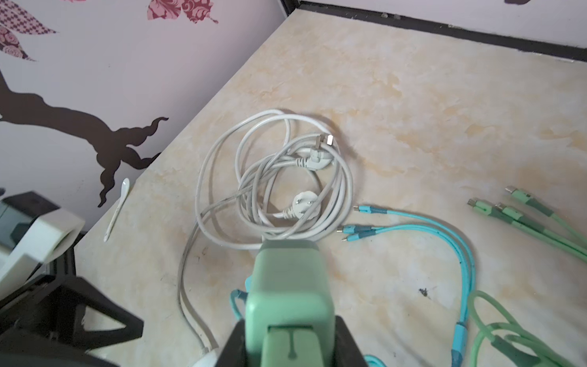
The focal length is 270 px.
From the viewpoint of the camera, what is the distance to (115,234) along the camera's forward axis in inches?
20.48

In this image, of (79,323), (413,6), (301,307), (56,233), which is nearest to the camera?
(301,307)

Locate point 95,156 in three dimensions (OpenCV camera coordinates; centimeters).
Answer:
(-43.4, -5.6, 57.4)

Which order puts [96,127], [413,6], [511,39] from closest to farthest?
[511,39], [413,6], [96,127]

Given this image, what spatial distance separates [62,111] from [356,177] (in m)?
0.565

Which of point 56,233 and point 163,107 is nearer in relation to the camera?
point 56,233

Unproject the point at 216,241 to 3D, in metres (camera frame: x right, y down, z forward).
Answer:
(-0.110, 0.077, 0.375)

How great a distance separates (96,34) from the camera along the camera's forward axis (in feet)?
1.575

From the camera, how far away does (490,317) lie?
0.753 ft

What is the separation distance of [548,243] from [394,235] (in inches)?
4.95

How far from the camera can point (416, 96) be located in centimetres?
36.1

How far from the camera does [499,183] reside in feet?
0.890

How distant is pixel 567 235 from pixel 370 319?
0.602 feet

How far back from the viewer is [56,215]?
0.668 ft

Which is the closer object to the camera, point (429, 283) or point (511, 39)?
point (429, 283)

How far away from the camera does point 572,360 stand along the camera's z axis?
0.656 ft

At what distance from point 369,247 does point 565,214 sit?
0.171 meters

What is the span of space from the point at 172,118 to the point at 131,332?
489 millimetres

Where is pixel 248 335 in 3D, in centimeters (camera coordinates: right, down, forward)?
(-1.3, 4.1, 7.7)

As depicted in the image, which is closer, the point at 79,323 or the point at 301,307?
the point at 301,307

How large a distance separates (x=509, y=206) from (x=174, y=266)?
435 millimetres

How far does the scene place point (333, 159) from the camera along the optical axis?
356 millimetres

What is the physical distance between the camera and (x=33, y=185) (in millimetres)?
533
